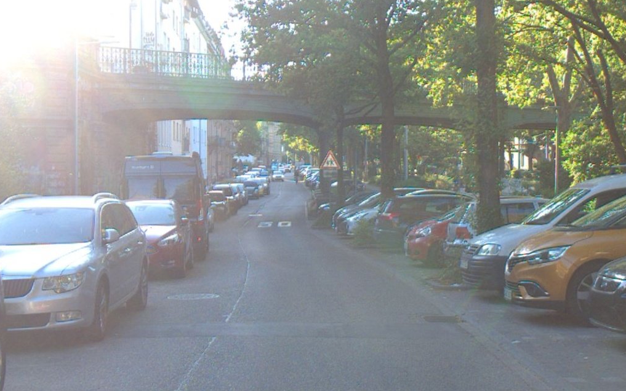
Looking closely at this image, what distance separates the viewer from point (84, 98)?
41433mm

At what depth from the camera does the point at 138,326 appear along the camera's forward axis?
11.6 metres

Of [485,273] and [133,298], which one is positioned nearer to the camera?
[133,298]

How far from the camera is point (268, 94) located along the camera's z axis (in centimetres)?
4969

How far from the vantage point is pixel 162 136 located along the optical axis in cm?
6731

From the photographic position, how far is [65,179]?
129 ft

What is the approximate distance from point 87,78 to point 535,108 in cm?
3061

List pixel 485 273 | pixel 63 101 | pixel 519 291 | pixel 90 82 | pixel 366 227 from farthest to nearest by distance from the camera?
pixel 90 82, pixel 63 101, pixel 366 227, pixel 485 273, pixel 519 291

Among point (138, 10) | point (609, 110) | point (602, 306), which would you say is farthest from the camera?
point (138, 10)

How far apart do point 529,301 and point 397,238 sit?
14900mm

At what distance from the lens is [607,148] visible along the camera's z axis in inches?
1570

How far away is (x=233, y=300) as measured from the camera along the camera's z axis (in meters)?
14.2

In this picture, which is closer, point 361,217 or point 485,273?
point 485,273

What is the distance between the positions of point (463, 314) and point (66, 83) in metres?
29.2

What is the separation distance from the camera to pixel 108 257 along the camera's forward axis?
35.7 feet

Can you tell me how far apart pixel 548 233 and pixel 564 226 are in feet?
0.66

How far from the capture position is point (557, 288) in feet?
37.6

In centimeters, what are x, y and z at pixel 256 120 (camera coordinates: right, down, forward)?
(-349, -441, 6130)

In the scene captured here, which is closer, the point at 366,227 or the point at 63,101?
the point at 366,227

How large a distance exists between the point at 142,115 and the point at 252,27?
2898cm

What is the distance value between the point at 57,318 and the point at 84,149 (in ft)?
112

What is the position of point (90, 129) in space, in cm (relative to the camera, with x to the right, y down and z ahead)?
(-936, -265, 4201)

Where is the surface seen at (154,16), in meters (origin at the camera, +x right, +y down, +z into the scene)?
(-9.76, -10.53, 61.46)
